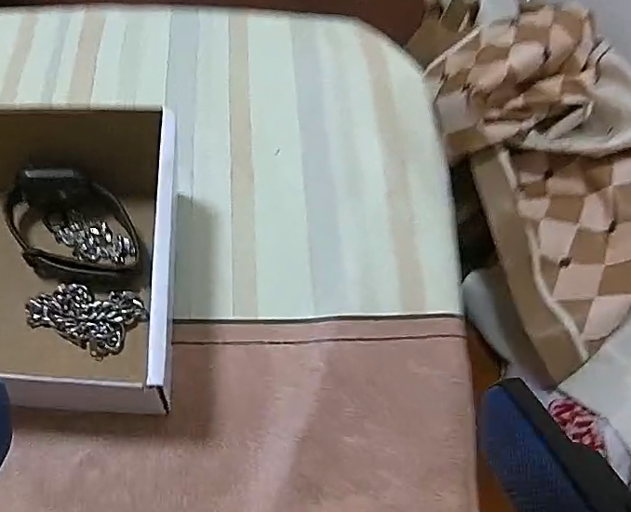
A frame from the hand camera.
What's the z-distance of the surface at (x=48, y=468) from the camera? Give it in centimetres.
Roughly 22.8 cm.
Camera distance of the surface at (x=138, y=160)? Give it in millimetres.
Roughly 261 mm.
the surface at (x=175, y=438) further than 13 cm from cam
Yes.
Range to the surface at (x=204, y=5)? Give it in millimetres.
Roughly 973 mm.
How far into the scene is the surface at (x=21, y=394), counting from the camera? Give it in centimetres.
Roughly 20.6 cm.
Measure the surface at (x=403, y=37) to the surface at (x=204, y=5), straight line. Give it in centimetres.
Roughly 38.0 cm.
